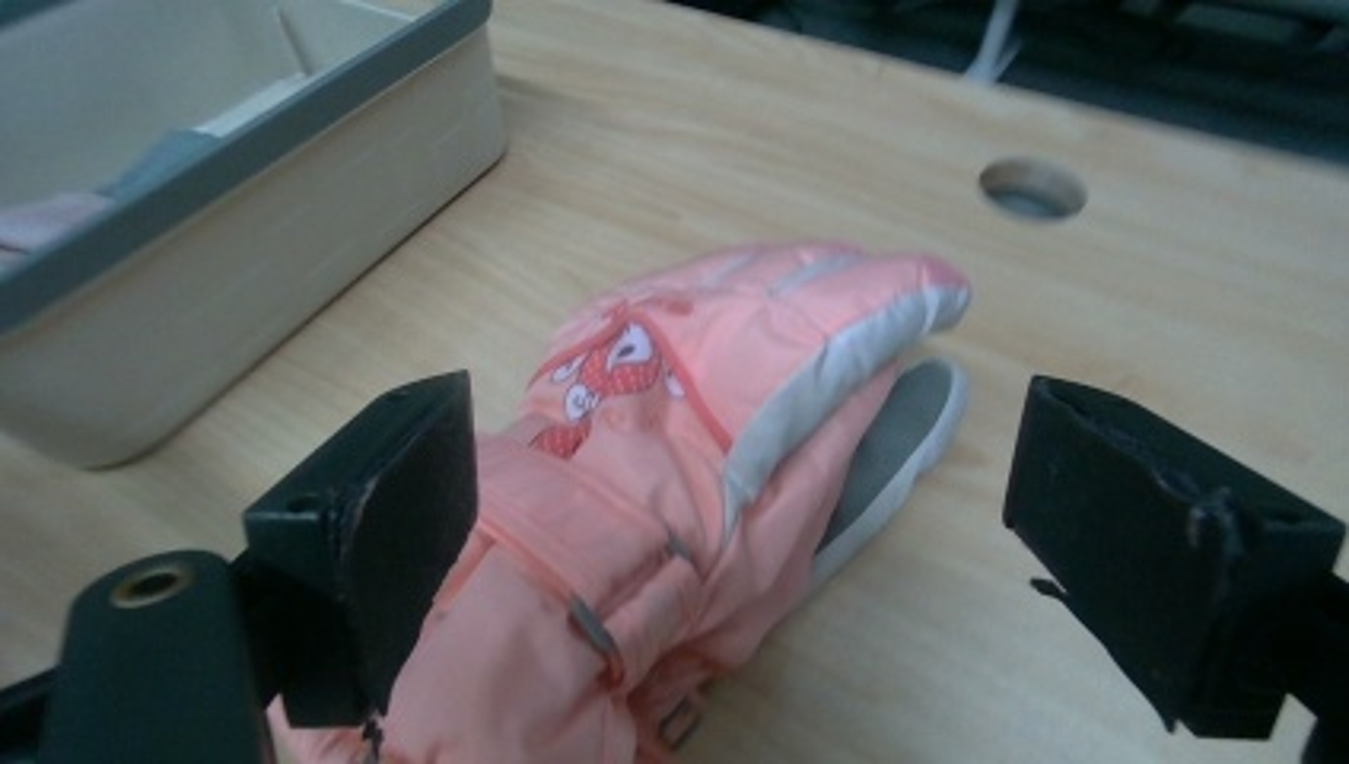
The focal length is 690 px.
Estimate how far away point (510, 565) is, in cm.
12.7
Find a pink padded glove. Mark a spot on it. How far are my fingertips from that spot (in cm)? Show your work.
Where the fingertips would meet: pixel (728, 421), depth ~ 11.2 cm
Pink padded glove: pixel (717, 405), depth ~ 16.7 cm
Ahead = object depth - fingertip depth = 16.7 - 11.2 = 5.5 cm
Right of the fingertips ~ 0.2 cm
Down from the fingertips ~ -0.1 cm
Straight-line distance = sqrt(ahead**2 + right**2 + down**2) = sqrt(5.5**2 + 0.2**2 + (-0.1)**2) = 5.5 cm
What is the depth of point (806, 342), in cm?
17.2
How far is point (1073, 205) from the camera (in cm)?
33.2
